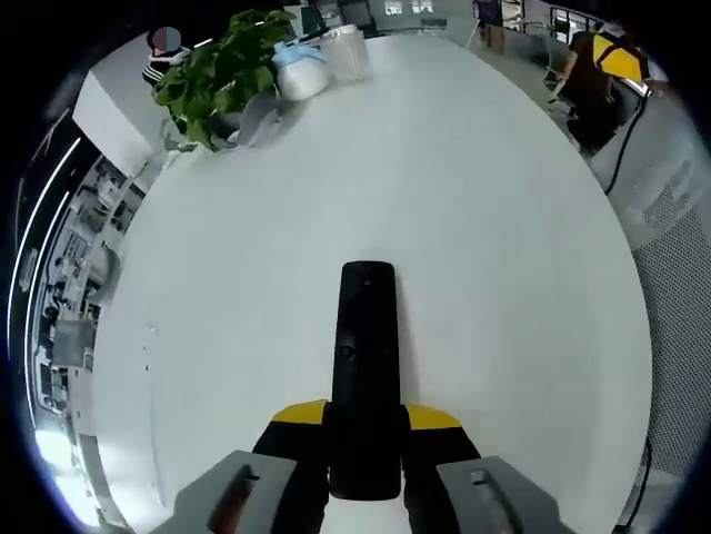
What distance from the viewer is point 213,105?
283mm

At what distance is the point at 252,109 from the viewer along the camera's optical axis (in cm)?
28.3

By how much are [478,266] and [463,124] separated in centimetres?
18.3

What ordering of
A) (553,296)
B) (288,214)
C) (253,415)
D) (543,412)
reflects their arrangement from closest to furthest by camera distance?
(543,412) < (553,296) < (253,415) < (288,214)

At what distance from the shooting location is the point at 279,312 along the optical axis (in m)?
0.179

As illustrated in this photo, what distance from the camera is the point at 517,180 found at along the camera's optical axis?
0.170 metres

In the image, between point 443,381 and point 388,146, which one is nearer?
point 443,381

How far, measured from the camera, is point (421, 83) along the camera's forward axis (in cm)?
27.8

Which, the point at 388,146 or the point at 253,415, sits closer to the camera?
the point at 253,415

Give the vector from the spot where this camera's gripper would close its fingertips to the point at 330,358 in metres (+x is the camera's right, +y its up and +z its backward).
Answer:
(-0.022, -0.005, -0.034)

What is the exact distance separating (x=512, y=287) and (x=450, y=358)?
0.067 m

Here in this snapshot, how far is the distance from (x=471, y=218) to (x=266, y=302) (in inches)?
7.14

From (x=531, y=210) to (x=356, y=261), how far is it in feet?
0.510

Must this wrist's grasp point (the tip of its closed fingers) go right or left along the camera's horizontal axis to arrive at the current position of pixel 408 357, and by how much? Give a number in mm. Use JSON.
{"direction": "right", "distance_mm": 31}

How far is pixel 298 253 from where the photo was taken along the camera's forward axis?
7.60 inches

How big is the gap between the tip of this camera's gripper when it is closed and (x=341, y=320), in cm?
3.0

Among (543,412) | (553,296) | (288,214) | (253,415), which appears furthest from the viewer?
(288,214)

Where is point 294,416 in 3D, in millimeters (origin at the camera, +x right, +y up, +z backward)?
(-30, -57, -83)

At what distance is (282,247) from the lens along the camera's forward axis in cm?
20.0

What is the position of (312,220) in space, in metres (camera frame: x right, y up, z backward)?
(-0.047, 0.052, -0.201)

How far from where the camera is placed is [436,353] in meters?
0.143

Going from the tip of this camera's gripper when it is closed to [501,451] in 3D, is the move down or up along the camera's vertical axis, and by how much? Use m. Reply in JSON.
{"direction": "down", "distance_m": 0.066}

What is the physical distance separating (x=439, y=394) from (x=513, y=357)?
5.6cm

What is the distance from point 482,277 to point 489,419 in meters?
0.099

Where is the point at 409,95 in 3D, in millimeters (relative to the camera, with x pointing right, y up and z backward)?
(66, 278, -269)

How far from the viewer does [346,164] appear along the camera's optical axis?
21.6 centimetres
